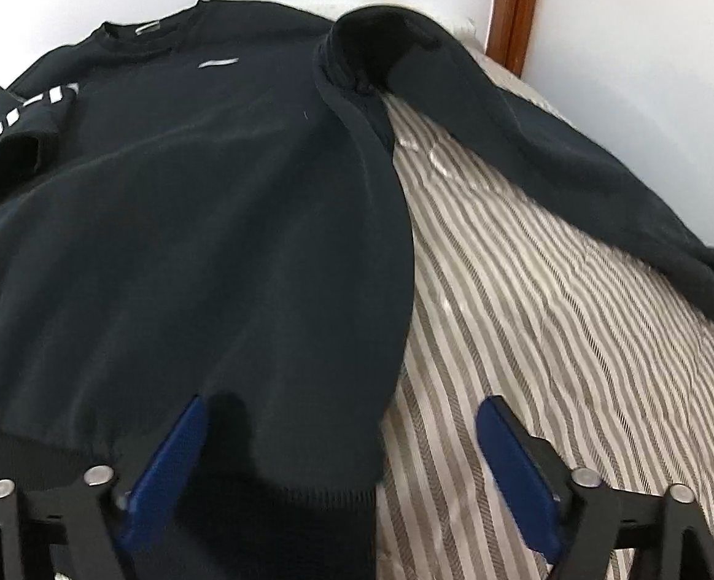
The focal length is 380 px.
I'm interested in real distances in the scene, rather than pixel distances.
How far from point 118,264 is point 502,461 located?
0.588 feet

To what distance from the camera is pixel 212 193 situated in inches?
7.55

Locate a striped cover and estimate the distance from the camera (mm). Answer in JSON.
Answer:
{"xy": [548, 339], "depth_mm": 167}

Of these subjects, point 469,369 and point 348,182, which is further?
point 348,182

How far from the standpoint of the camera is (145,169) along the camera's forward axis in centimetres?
20.6

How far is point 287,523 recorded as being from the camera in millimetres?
104

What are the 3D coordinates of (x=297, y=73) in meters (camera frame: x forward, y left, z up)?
(0.320, 0.055, 0.208)

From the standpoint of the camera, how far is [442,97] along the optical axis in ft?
0.818

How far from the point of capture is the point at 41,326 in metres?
0.134

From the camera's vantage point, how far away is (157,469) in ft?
0.235

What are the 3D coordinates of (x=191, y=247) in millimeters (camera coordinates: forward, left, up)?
(167, 78, 21)

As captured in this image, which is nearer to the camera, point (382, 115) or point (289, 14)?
point (382, 115)

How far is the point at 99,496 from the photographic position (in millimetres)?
58

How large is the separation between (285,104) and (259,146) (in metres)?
0.072

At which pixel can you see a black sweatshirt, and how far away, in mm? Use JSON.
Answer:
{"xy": [150, 216], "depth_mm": 179}

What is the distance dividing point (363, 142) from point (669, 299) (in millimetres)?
223

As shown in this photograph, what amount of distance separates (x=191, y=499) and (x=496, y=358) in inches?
5.33

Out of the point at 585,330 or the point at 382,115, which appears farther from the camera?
the point at 382,115

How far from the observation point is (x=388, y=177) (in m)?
0.186
